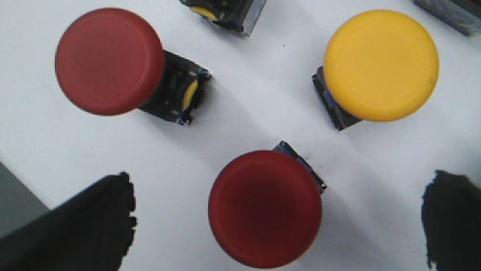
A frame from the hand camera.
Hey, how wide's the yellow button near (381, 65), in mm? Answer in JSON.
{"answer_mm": 38}

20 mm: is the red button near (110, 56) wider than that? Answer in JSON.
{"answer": true}

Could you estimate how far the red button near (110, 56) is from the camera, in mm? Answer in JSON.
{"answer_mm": 151}

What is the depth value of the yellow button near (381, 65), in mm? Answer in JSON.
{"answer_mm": 145}

